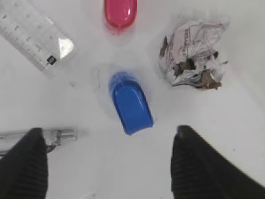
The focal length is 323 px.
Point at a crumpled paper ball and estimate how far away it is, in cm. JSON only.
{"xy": [193, 52], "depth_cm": 19.3}
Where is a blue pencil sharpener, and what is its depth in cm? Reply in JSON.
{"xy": [130, 103], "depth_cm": 19.0}
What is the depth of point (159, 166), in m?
0.23
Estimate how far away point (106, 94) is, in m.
0.23
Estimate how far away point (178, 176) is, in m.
0.11
